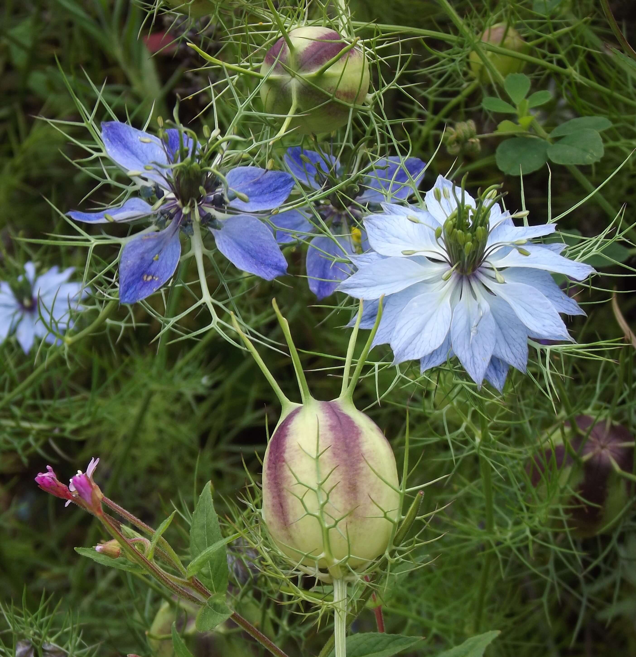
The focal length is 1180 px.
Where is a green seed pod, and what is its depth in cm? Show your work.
Position in the image: (329, 477)
Edge pixels: (275, 306), (340, 576)
Apparent span = √((340 − 275)² + (576 − 306)²) = 278 px
Actual span ≈ 4.3 cm
Distance = focal length × actual span ÷ apparent span = 1180 × 4.3 ÷ 278 = 18.3 cm
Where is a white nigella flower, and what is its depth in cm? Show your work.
Position in the image: (463, 282)
Edge pixels: (352, 257), (583, 314)
Apparent span = √((583 − 352)² + (314 − 257)²) = 238 px
Actual span ≈ 4.3 cm
Distance = focal length × actual span ÷ apparent span = 1180 × 4.3 ÷ 238 = 21.3 cm
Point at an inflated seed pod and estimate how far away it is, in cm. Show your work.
Position in the image: (314, 79)
Edge pixels: (263, 103), (364, 56)
Apparent span = √((364 − 263)² + (103 − 56)²) = 111 px
Actual span ≈ 2.1 cm
Distance = focal length × actual span ÷ apparent span = 1180 × 2.1 ÷ 111 = 22.3 cm
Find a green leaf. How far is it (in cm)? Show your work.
Position in the image: (207, 539)
Edge pixels: (206, 484), (216, 592)
Apparent span = √((216 − 206)² + (592 − 484)²) = 108 px
Actual span ≈ 1.8 cm
Distance = focal length × actual span ÷ apparent span = 1180 × 1.8 ÷ 108 = 19.7 cm
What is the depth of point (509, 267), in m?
0.215
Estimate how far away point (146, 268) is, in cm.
22.3
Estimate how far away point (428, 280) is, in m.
0.219
